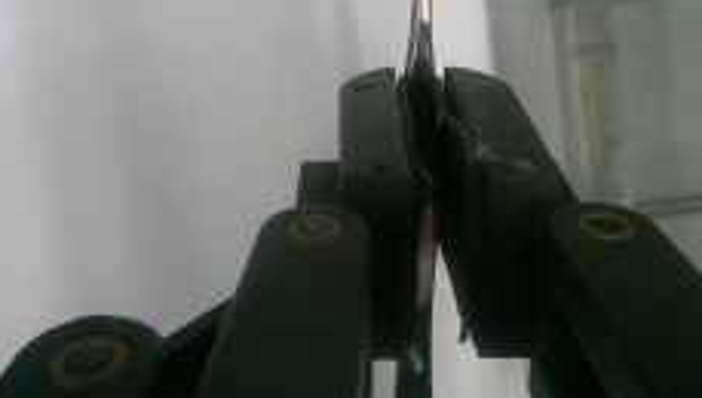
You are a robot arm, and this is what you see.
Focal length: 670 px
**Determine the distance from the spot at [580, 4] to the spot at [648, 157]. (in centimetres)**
3.7

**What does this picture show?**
A black gripper is holding a thin, shiny object upright between its two jaws, in front of a pale, blurry background.

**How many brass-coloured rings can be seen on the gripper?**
Three rings.

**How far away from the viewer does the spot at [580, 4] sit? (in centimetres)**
14.0

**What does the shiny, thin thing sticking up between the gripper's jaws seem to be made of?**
It seems to be made of metal.

